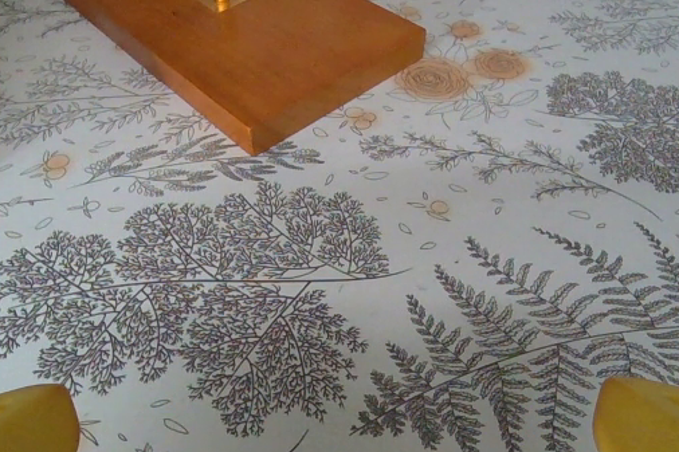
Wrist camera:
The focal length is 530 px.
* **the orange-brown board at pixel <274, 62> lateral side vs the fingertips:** Left
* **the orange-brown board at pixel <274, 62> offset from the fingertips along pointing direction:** 201 millimeters
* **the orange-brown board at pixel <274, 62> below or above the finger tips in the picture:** Above
